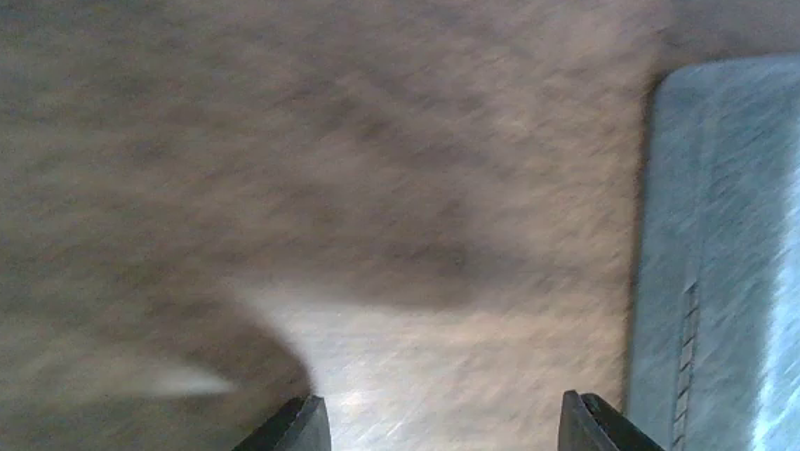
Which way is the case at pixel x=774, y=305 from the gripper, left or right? right
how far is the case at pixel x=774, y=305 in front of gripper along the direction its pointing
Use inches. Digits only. 0.5
